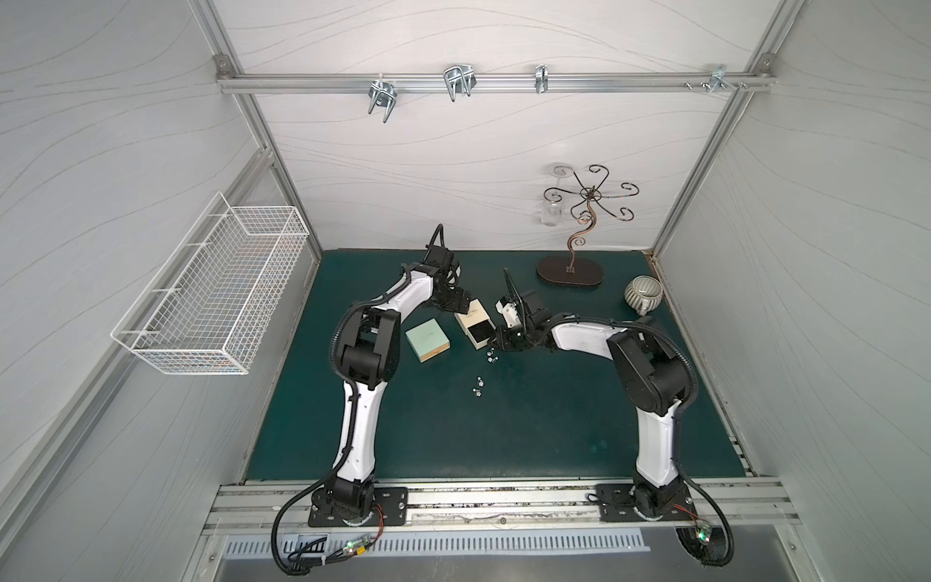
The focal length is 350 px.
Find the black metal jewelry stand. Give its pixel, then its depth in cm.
(569, 270), 116.9 cm
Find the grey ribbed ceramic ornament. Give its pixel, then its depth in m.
(644, 292), 1.111 m
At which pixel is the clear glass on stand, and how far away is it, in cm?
(552, 204), 105.4 cm
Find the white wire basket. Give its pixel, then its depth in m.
(248, 259), 0.772 m
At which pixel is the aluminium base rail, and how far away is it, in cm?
(243, 507), 75.3 cm
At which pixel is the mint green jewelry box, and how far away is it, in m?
(428, 339), 0.977 m
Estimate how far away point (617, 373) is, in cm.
57.2
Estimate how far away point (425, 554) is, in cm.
70.3
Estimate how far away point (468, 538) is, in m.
0.714
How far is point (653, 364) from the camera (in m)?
0.562
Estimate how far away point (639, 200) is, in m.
0.930
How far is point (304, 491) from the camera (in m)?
0.644
